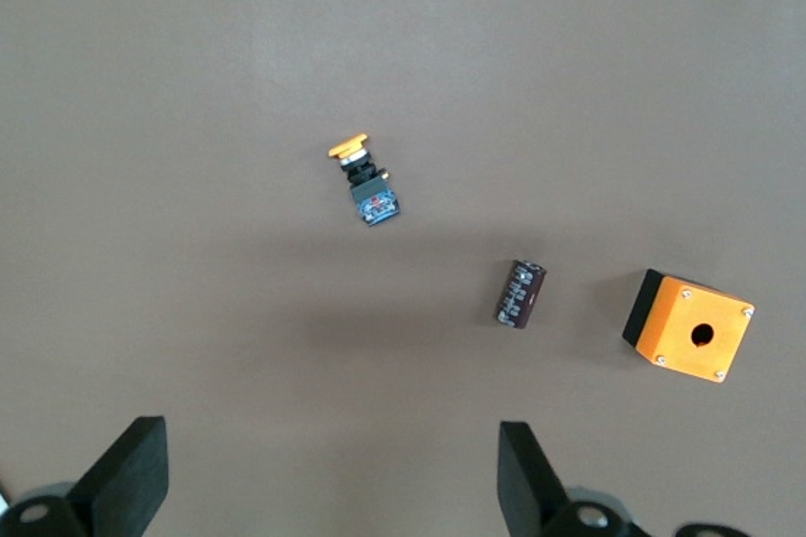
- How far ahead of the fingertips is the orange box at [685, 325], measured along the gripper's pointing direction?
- ~330 mm.
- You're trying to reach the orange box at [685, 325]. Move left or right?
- Right.
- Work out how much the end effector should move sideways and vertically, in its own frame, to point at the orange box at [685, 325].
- Right 291 mm / down 65 mm.
